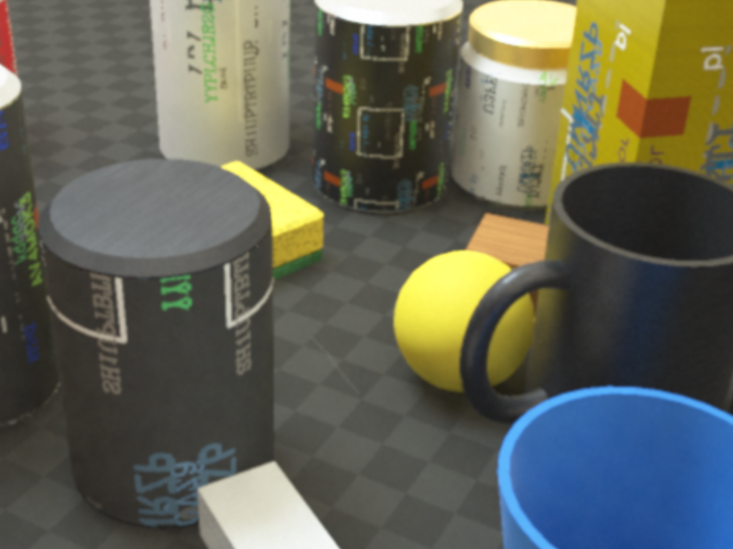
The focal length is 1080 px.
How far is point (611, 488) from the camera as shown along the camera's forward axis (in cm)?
33.9

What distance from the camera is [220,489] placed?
1.195ft

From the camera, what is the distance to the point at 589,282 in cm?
36.5

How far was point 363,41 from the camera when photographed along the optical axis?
0.519 meters

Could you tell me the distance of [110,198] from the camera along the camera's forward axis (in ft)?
1.144

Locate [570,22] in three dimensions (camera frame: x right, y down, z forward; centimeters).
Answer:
(10.5, -13.0, 55.7)

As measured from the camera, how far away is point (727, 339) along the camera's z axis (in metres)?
0.372

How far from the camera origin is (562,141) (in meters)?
0.518

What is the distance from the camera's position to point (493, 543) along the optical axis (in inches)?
14.87

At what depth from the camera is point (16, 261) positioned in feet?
1.267
